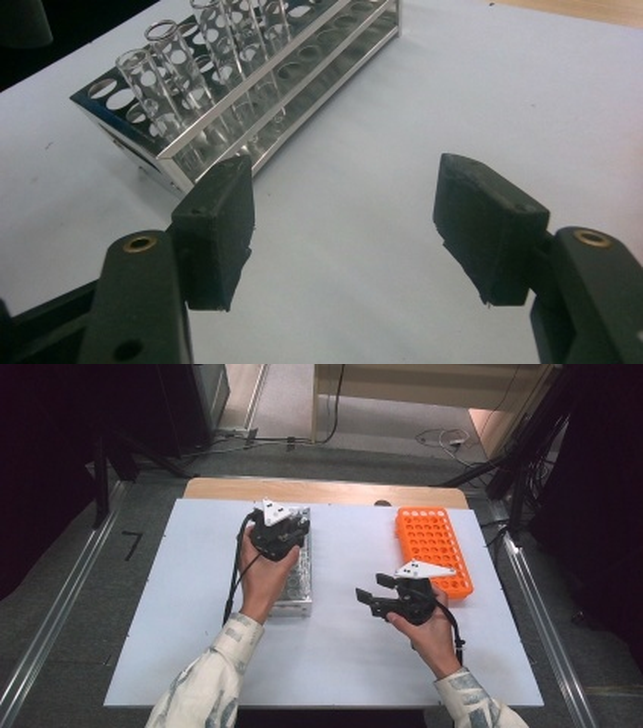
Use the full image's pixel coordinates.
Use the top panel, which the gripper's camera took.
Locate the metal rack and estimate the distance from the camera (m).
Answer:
(304,69), 0.234 m

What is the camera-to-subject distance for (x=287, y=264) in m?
0.197

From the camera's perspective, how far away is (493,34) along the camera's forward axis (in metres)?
0.289

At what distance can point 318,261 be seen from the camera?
0.194 metres

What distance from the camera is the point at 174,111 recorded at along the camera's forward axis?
178 mm

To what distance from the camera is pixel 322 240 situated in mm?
202

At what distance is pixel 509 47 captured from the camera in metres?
0.276

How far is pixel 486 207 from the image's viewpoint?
80 mm

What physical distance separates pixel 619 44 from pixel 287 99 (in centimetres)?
26.2

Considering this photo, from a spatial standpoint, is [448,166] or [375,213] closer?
[448,166]

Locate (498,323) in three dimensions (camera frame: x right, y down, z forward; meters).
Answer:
(0.086, 0.069, 0.159)

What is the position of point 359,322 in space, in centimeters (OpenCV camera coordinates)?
(2.0, 7.3, 17.0)

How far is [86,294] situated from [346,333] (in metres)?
0.131

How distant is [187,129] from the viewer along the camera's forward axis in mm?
172

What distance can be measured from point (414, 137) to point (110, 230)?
228 mm

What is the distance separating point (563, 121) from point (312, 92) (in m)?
0.176

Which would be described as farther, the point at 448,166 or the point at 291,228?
the point at 291,228

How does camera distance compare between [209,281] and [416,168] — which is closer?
[209,281]
